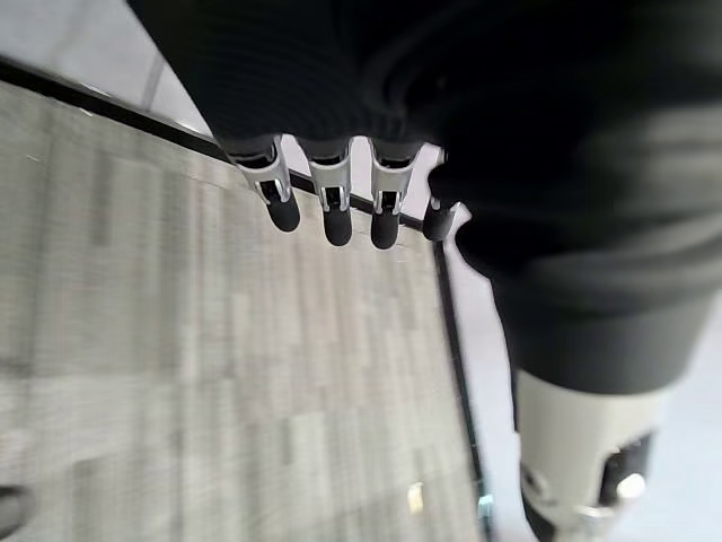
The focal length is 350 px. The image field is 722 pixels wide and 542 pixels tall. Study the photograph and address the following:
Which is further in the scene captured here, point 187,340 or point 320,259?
point 320,259

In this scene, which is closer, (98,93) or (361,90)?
(361,90)

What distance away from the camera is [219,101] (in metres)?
0.085

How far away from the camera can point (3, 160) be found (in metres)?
0.504

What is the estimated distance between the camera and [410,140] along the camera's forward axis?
85 mm

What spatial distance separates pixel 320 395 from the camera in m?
0.768

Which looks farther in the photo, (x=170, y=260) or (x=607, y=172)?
(x=170, y=260)

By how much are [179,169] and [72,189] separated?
0.584 feet

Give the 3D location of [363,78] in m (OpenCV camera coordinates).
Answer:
(-0.001, -0.043, 0.071)

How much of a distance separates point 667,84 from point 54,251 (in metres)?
0.690

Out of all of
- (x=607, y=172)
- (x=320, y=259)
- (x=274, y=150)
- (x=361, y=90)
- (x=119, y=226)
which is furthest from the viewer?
(x=320, y=259)

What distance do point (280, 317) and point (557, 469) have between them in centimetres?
69.6

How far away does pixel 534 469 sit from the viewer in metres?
0.104

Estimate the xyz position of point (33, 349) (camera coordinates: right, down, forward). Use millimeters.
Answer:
(-453, 77, 478)

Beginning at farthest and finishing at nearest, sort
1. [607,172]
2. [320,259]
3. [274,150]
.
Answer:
[320,259]
[274,150]
[607,172]

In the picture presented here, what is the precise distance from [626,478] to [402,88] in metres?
0.105

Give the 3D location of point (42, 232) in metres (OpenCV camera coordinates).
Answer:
(-0.475, -0.088, 0.516)

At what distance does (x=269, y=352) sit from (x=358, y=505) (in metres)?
0.383

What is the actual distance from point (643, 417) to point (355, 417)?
0.790 meters

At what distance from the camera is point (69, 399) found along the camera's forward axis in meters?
0.491

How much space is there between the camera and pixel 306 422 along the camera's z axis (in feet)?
2.398

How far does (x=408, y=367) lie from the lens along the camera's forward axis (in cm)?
98.4

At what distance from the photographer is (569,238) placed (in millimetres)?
61
